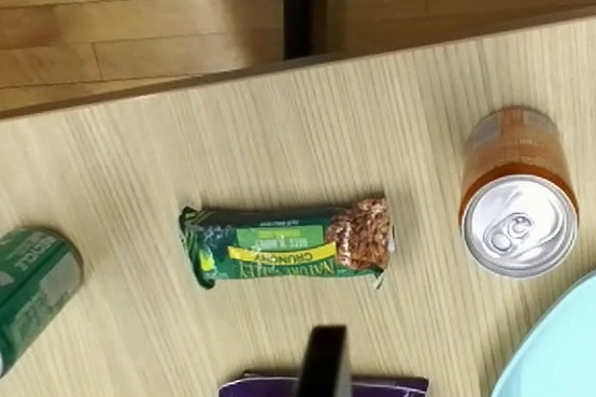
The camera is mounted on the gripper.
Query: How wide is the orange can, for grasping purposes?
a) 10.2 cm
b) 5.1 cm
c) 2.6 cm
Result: b) 5.1 cm
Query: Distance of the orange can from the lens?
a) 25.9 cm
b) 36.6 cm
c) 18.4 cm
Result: b) 36.6 cm
